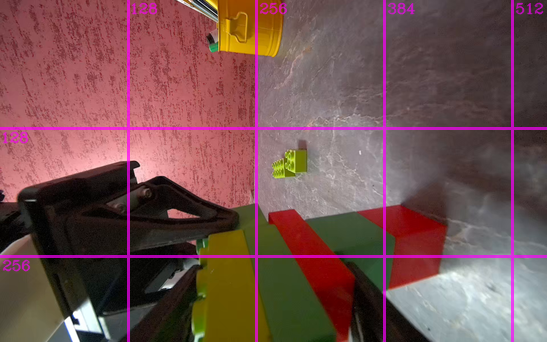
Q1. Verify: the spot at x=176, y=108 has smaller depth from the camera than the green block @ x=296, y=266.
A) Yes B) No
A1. B

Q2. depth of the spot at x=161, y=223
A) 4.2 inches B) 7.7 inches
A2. A

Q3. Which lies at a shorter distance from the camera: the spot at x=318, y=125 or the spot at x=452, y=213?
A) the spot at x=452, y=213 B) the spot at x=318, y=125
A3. A

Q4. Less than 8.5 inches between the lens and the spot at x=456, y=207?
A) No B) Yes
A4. B

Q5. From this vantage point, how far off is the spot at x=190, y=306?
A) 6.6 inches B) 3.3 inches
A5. B

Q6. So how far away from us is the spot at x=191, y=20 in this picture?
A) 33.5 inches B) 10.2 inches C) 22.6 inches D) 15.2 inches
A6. C

